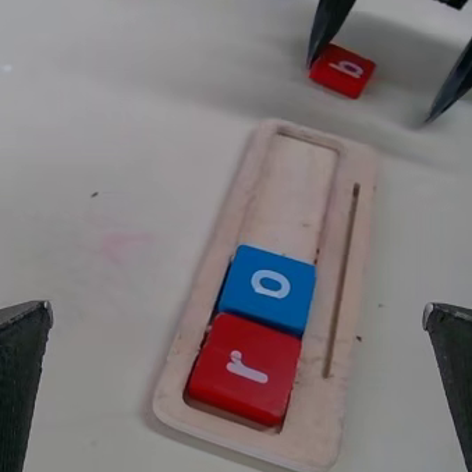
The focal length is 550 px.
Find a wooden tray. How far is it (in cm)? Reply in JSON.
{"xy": [298, 201], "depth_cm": 24.1}
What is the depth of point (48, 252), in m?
0.205
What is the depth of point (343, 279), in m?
0.214
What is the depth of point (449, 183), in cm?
26.7
